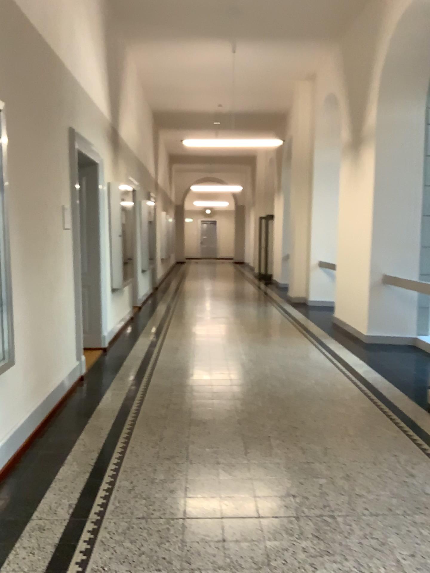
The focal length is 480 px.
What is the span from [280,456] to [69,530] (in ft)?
4.65

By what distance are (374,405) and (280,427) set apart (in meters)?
1.00

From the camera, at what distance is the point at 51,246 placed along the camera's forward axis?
3.99 meters

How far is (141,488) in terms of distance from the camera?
281cm

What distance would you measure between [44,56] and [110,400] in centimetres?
291

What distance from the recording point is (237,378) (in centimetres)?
490

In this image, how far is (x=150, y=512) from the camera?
101 inches

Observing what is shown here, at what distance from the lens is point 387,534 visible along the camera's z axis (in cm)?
240

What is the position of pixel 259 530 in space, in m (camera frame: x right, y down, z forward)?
(0.22, 1.24, 2.43)

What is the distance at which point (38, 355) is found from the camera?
11.9 feet

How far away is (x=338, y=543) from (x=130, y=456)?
146 centimetres

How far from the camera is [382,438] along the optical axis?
3508mm

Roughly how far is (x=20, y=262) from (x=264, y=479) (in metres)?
2.12

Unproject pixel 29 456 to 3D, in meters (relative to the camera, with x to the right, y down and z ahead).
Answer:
(-1.23, 1.13, 3.18)

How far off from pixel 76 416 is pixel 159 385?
99 cm

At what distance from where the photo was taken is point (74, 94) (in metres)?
4.76

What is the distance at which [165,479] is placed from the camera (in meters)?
2.92

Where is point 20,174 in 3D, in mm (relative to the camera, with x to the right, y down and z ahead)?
(-1315, -741, 3240)
